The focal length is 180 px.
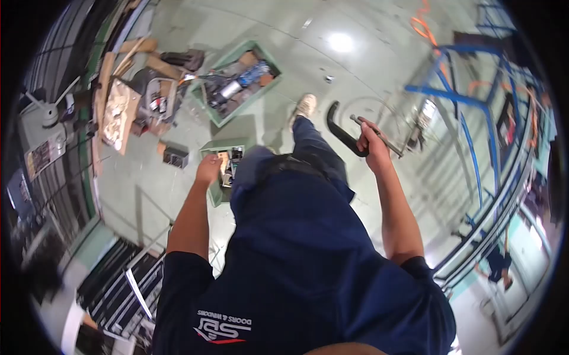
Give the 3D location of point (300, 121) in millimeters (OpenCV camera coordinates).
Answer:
(93, -335, 982)

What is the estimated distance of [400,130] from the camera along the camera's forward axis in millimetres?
1238

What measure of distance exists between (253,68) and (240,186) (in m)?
0.795

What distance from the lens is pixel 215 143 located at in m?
1.277

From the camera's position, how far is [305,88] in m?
1.109

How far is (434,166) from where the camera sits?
1.433 m

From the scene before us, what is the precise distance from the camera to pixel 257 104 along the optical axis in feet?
3.835

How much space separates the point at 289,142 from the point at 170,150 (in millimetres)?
967

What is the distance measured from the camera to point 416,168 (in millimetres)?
1395

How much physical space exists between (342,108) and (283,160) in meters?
0.910

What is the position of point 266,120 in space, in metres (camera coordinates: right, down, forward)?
(-0.117, -0.423, 1.212)

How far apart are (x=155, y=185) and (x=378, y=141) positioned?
1815 millimetres

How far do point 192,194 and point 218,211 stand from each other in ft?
4.393

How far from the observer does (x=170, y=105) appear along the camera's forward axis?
90.0 centimetres

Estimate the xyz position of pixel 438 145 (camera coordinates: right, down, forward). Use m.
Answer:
(1.526, -0.355, 1.275)

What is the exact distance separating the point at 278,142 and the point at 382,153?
3.119 feet

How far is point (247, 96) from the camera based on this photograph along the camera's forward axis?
1.059m

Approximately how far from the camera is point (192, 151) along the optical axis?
1.325m
